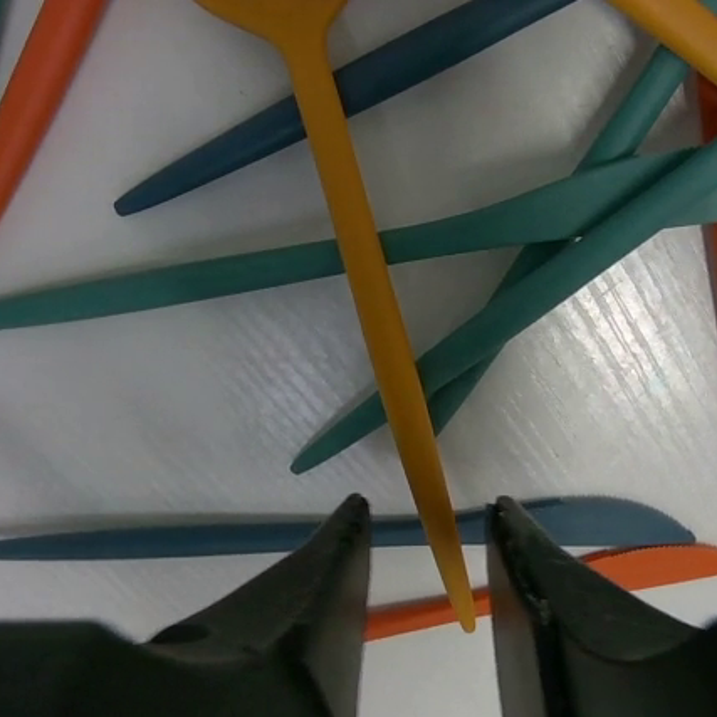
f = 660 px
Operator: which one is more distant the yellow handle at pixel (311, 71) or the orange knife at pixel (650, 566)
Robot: the orange knife
